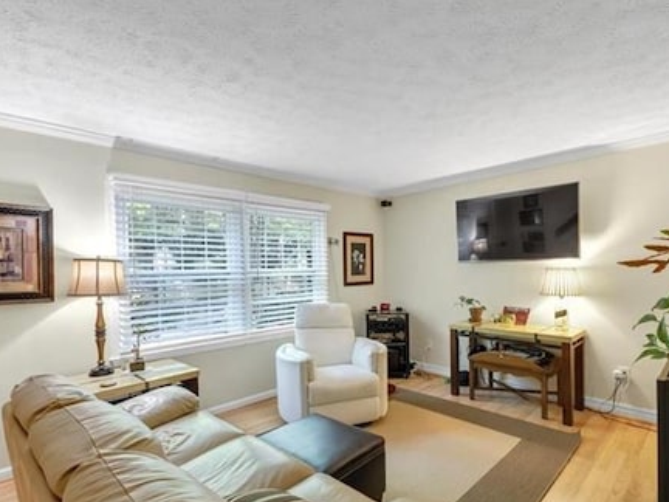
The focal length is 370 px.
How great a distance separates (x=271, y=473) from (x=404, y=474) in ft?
3.63

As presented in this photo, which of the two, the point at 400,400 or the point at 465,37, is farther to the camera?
the point at 400,400

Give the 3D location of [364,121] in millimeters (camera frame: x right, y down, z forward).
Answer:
(228, -882, 2561)

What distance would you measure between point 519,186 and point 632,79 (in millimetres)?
1737

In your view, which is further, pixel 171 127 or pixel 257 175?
pixel 257 175

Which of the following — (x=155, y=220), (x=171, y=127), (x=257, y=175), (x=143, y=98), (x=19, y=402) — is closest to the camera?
(x=19, y=402)

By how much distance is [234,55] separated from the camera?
1.82 m

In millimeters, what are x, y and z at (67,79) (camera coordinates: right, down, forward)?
(-1377, -888, 2119)

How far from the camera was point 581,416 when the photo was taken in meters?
2.90

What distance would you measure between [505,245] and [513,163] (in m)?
0.81

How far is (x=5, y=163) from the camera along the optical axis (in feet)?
8.63

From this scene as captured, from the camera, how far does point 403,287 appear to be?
4.72 metres

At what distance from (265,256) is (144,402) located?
1.92m

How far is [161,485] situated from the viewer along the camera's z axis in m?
0.87

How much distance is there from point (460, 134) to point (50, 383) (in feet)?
9.20

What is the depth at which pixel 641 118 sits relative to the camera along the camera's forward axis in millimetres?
2400

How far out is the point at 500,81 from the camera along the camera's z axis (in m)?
1.96

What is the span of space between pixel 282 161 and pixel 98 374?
87.1 inches

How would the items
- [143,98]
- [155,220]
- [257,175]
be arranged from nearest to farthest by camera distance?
[143,98], [155,220], [257,175]

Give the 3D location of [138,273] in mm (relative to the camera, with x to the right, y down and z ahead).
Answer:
(-1575, 195, 3177)

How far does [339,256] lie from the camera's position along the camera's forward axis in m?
4.49

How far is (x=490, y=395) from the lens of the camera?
3.46 meters

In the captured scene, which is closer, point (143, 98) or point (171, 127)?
point (143, 98)
